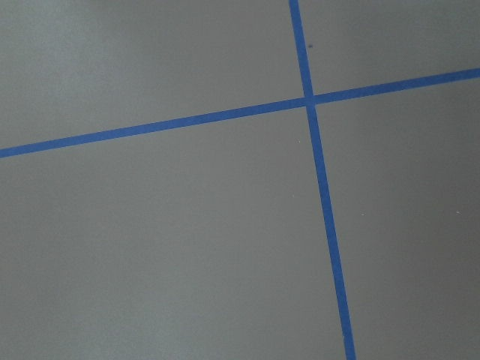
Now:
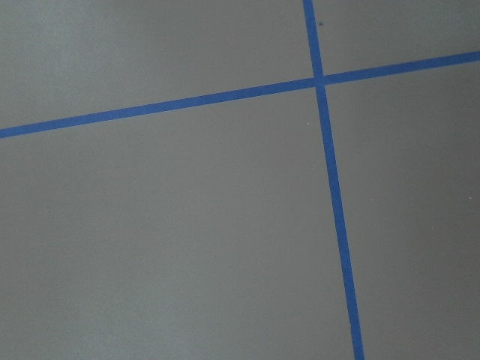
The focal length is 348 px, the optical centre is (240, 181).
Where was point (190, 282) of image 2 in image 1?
[187, 296]
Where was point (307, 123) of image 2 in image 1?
[299, 141]
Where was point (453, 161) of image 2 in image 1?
[439, 176]
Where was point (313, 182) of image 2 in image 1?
[306, 197]
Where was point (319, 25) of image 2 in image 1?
[308, 47]
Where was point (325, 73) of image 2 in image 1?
[315, 93]
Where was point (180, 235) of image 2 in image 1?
[177, 250]
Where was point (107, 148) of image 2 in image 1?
[106, 166]
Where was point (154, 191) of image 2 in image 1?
[152, 208]
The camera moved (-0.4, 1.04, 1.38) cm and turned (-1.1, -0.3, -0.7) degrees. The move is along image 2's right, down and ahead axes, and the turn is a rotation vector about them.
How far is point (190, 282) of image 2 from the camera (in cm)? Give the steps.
Same point in image 1: (187, 296)
Lens distortion: small
With the camera's turn undone = (187, 296) rotated by (1.1, 0.3, 0.7) degrees = (188, 288)
Shift in y = 288 - 282 = 6 px, too small to triangulate
Depth ≈ 38.1 cm
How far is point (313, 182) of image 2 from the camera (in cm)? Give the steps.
Same point in image 1: (306, 197)
Lens distortion: small
With the camera's turn undone = (306, 197) rotated by (1.1, 0.3, 0.7) degrees = (308, 191)
Shift in y = 191 - 182 = 9 px, too small to triangulate
Depth ≈ 36.8 cm
